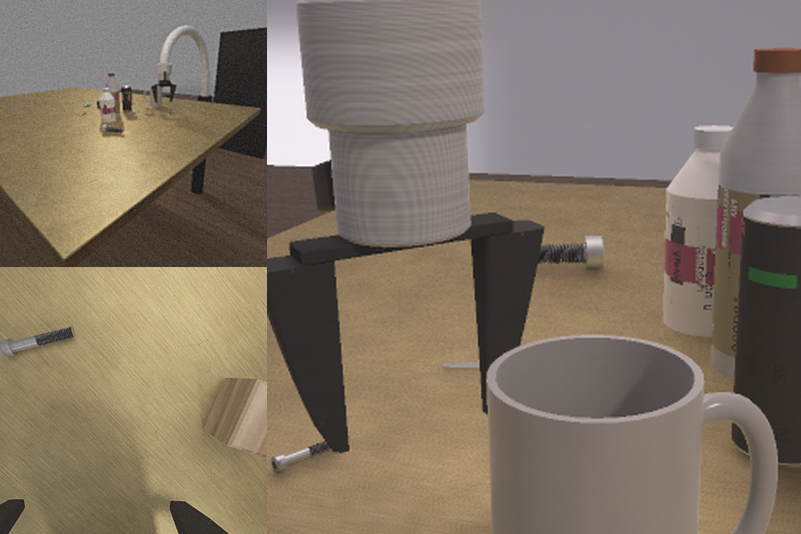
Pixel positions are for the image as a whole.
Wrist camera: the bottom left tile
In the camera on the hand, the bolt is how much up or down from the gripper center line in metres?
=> up: 0.076
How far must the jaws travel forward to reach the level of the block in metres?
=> 0.010
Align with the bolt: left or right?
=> left
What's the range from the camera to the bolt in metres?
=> 0.121
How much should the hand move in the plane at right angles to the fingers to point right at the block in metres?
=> right: 0.076, then up: 0.039
